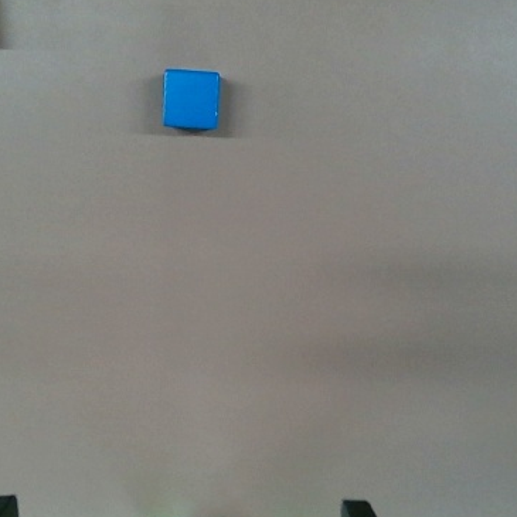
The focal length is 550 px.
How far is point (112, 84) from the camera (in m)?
0.541
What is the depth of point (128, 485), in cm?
70.6
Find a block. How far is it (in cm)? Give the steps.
Position in the image: (191, 89)
Endpoints: (189, 129), (192, 71)
Apparent span = √((192 − 189)² + (129 − 71)²) = 58 px
True span ≈ 5.0 cm
Distance from the camera = focal length × true span ÷ apparent span = 550 × 5.0 ÷ 58 = 47.4 cm
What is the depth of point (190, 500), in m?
0.713
